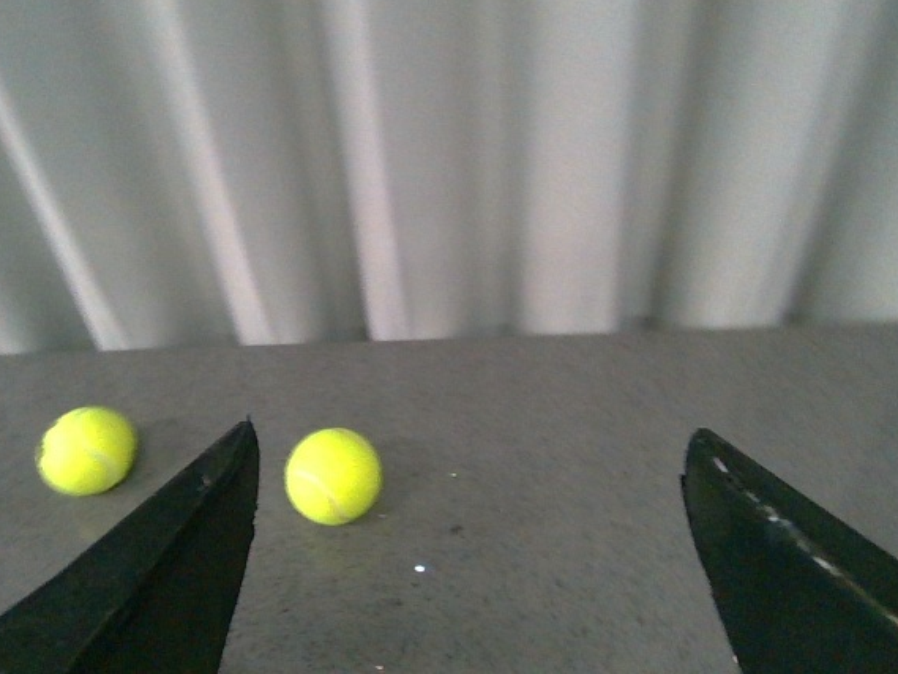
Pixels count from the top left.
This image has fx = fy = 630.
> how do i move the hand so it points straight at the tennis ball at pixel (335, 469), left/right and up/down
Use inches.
left: 2.5 inches / down: 10.1 inches
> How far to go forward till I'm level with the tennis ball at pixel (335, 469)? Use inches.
9.9 inches
